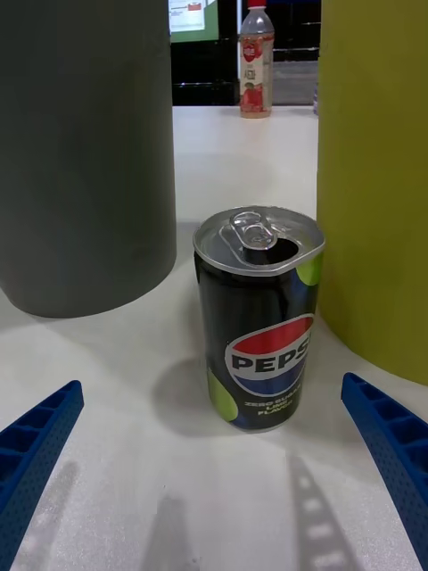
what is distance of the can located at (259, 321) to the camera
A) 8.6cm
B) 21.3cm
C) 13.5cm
C
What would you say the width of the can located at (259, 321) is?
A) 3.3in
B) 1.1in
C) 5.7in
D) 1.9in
D
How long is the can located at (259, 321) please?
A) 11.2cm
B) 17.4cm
A
